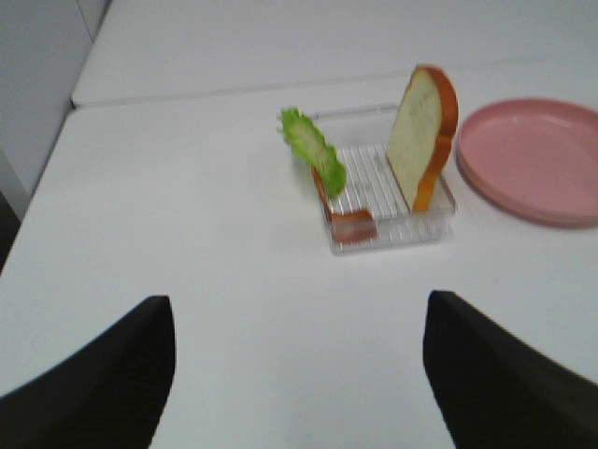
Distance of pixel column 406, row 416 from the lens?
Options: 367 millimeters | 241 millimeters | 158 millimeters | 104 millimeters

367 millimeters

Estimate the distance between the camera and pixel column 122, row 407.
Options: 128 millimeters | 43 millimeters | 89 millimeters | 62 millimeters

89 millimeters

is pixel column 576, row 281 behind pixel column 82, row 93 depth-wise
Options: Yes | No

No

Tell me which of pixel column 444, row 69 and pixel column 361, row 369 is more distant from the lens.
Options: pixel column 444, row 69 | pixel column 361, row 369

pixel column 444, row 69

Checking: how far is pixel column 117, row 198 from my camera right now?
Options: 561 millimeters | 275 millimeters

561 millimeters

What distance is there between pixel column 122, row 407 and pixel column 82, row 93?
Options: 749 millimeters | 380 millimeters | 193 millimeters | 1477 millimeters

749 millimeters

What's the distance between pixel column 117, row 198 and pixel column 406, row 416?
Options: 249 millimeters | 96 millimeters | 401 millimeters | 154 millimeters

401 millimeters

